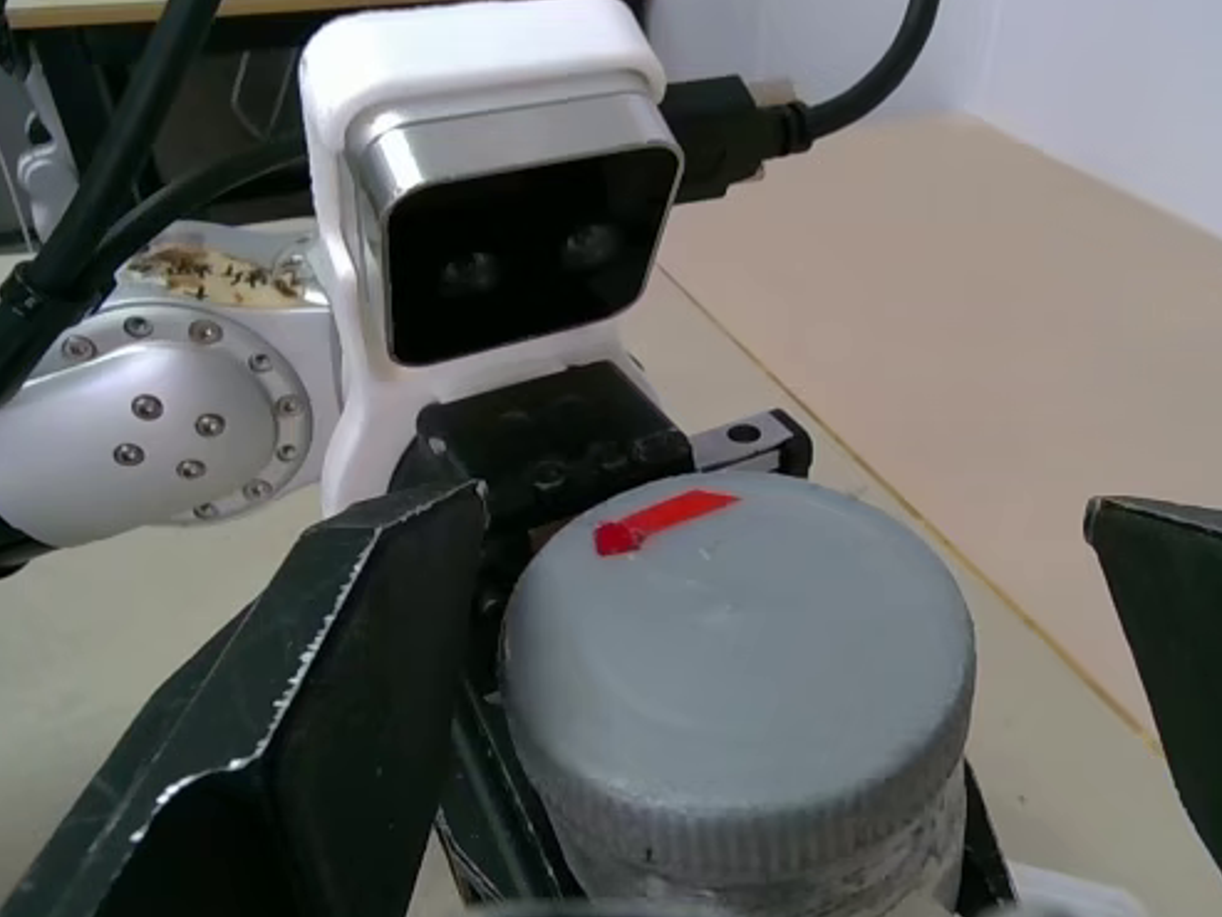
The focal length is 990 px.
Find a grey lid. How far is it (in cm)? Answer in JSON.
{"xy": [739, 695], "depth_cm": 9.1}
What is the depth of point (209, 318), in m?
0.183
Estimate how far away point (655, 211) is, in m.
0.134
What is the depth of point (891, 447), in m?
0.480
